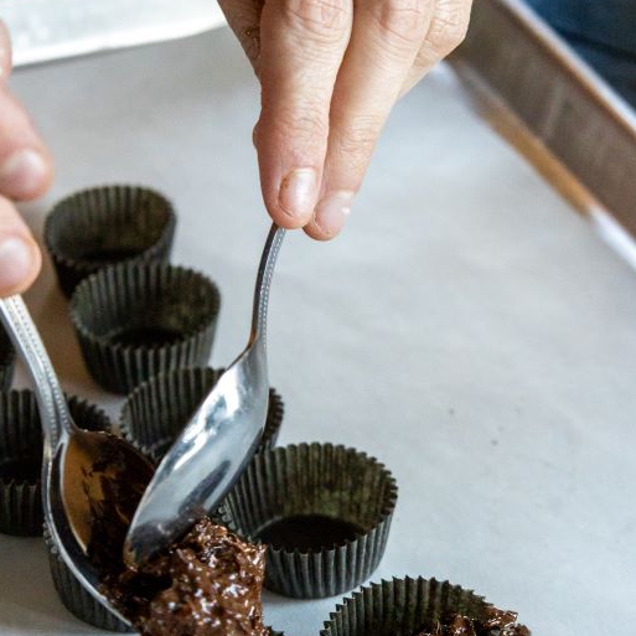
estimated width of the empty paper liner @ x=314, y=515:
4.1 cm
